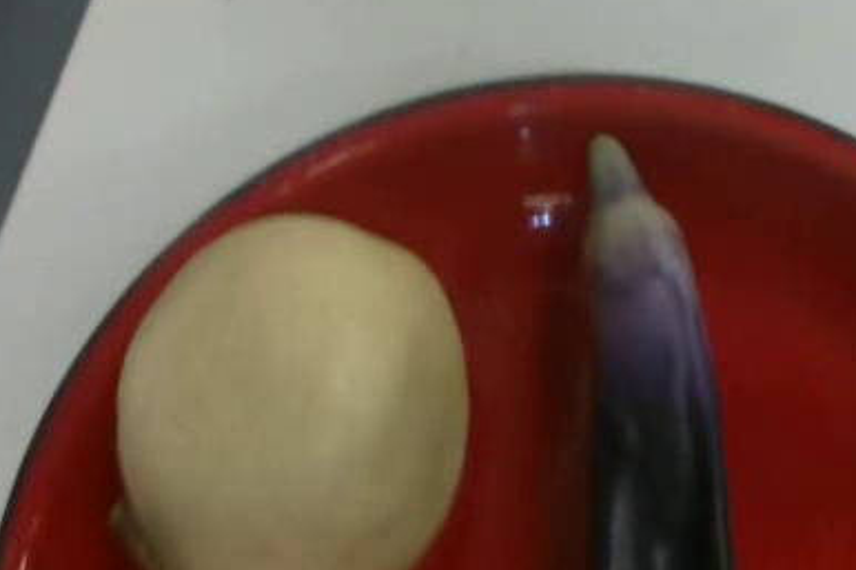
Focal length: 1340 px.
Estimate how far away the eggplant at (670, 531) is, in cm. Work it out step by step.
True span ≈ 2.8 cm
Endpoints: (597, 531), (730, 531)
Apparent span = 730 − 597 = 133 px
Distance from the camera = focal length × true span / apparent span = 1340 × 2.8 / 133 = 28.2 cm
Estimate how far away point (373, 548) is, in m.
0.285
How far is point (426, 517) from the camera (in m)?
0.296
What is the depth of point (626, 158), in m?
0.314
